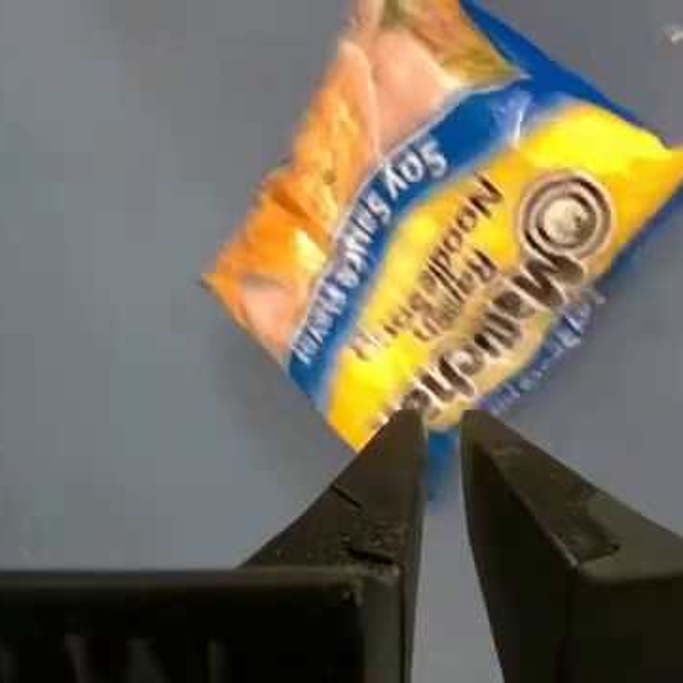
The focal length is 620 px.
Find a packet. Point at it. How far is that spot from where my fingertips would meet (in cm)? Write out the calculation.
Where the fingertips would meet: pixel (454, 443), depth ≈ 10.9 cm
Packet: pixel (467, 192), depth ≈ 15.7 cm
Forward = object depth - fingertip depth = 15.7 - 10.9 = 4.8 cm
Right of the fingertips ≈ 0.8 cm
Down from the fingertips ≈ -5.6 cm
Distance = √(forward² + right² + down²) = √(4.8² + 0.8² + (-5.6)²) = 7.4 cm
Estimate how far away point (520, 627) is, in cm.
7.4
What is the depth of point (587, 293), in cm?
17.4
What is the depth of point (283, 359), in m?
0.19
